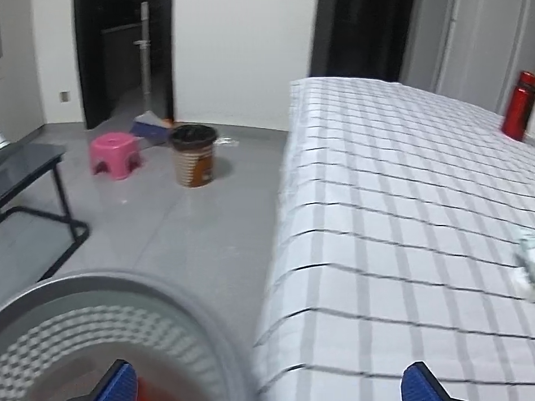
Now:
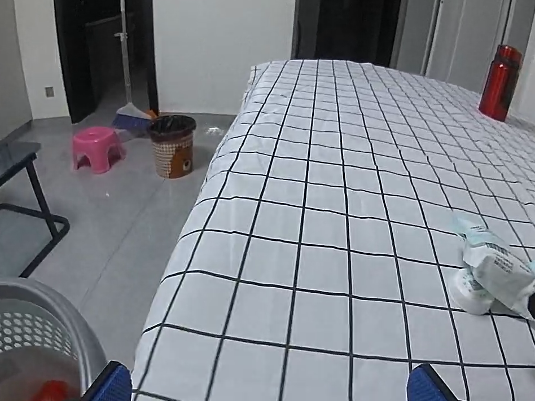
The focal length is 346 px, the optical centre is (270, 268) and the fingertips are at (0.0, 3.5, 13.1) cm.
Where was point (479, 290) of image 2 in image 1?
[534, 283]
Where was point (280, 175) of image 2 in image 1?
[363, 186]
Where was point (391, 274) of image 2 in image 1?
[471, 271]
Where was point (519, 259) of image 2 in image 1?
out of view
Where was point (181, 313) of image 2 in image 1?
[325, 299]
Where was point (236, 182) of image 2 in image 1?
[329, 190]
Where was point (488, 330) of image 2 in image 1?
out of view
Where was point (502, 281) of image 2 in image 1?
out of view
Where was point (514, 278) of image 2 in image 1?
out of view
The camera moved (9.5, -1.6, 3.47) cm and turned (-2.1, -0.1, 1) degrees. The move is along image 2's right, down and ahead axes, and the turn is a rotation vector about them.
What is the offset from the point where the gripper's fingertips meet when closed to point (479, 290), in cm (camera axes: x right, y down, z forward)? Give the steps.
In image 1: (534, 283)
Lens distortion: too large to triangulate
Depth ≈ 22.6 cm
Right of the camera ≈ 15.7 cm
Down from the camera ≈ 1.7 cm
From the fingertips = (right, down, depth) - fingertips = (15.7, 1.7, 22.6) - (0.0, 3.5, 13.1) = (15.7, -1.8, 9.5) cm
Between the fingers? no
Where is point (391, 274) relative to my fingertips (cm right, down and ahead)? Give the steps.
In image 1: (471, 271)
Lens distortion: too large to triangulate
Depth ≈ 25.0 cm
Right of the camera ≈ 9.1 cm
Down from the camera ≈ 0.5 cm
From the fingertips = (right, down, depth) - fingertips = (9.1, 0.5, 25.0) - (0.0, 3.5, 13.1) = (9.1, -3.0, 11.9) cm
Between the fingers? no
